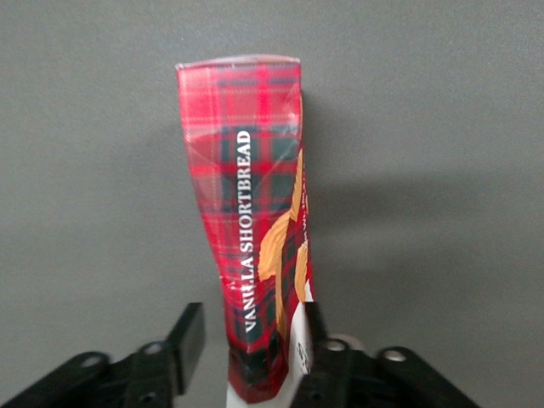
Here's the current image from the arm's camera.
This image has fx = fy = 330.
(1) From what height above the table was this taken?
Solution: Around 21.1 cm.
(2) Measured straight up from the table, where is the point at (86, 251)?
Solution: Around 0.0 cm.
